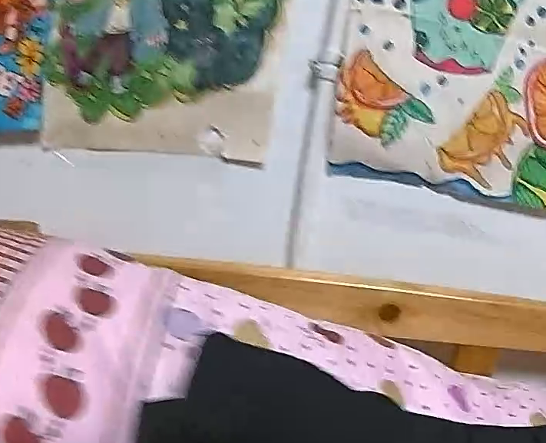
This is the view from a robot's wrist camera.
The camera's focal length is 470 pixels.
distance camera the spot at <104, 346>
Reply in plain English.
I'd say 17.6 centimeters.
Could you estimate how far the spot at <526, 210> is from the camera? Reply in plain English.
It's 46.1 centimeters away.
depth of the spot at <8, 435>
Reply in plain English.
It's 12.8 centimeters away.
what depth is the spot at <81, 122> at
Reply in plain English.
Estimated at 47.4 centimeters.
